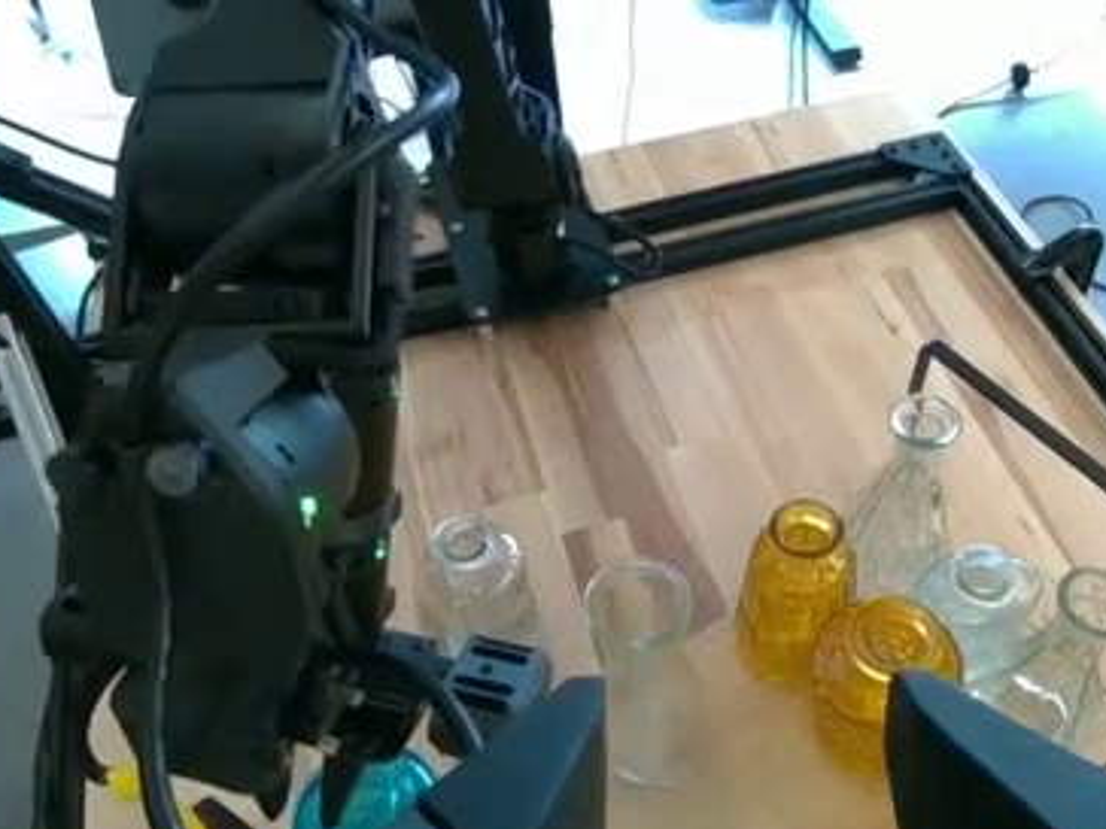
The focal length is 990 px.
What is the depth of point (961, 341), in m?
0.762
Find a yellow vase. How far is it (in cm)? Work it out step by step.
Location: (797, 590)
Opposite edges: (744, 579), (845, 602)
Size in pixels = sqrt((845 - 744)**2 + (602 - 579)**2) = 104 px
Physical size ~ 5.2 cm
Distance = focal length * physical size / size in pixels = 990 * 5.2 / 104 = 49.5 cm
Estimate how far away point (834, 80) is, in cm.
232.6
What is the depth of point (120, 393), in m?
0.236
